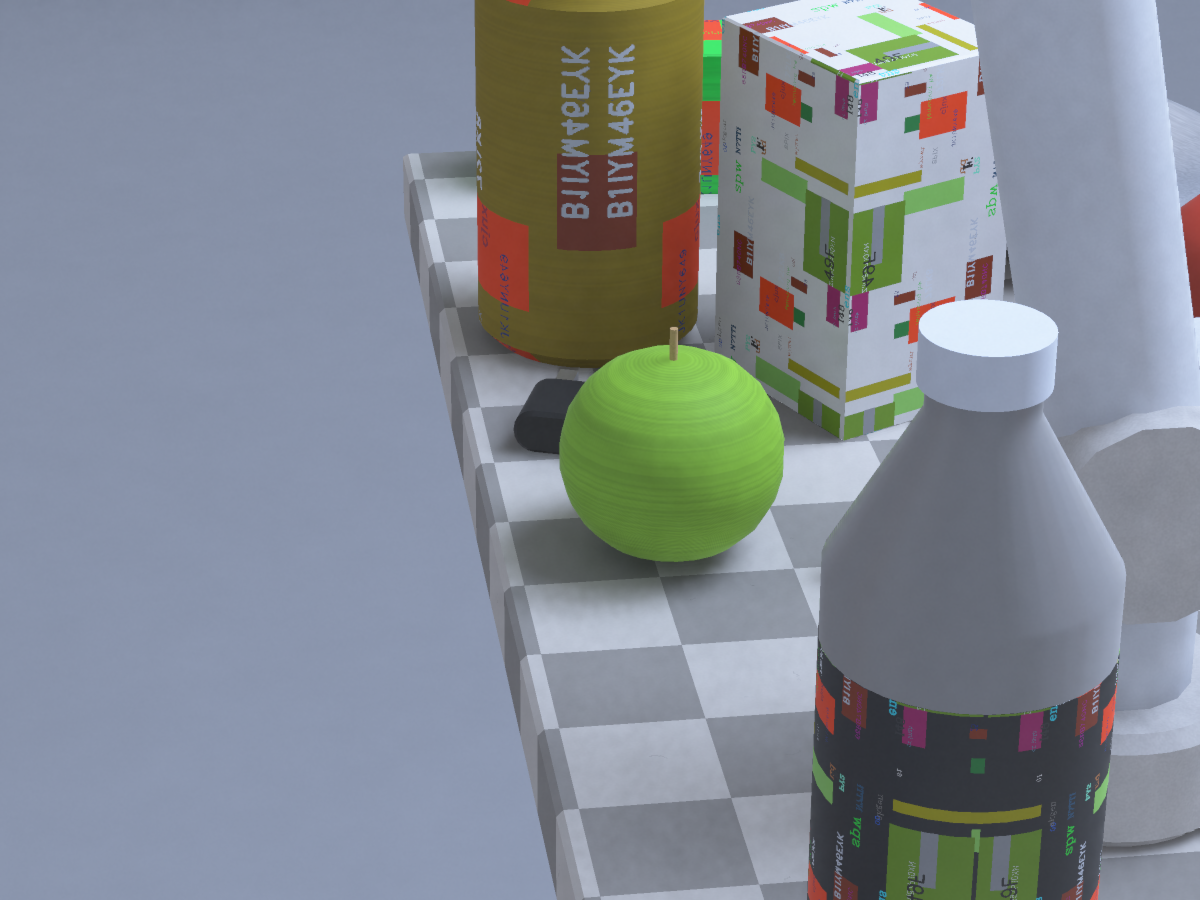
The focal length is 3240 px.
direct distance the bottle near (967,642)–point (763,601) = 0.286 meters
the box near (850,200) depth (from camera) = 1.040 meters
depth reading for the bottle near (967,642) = 0.696 meters
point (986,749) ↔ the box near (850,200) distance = 0.363 meters
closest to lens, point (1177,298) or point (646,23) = point (1177,298)
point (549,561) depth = 1.002 meters
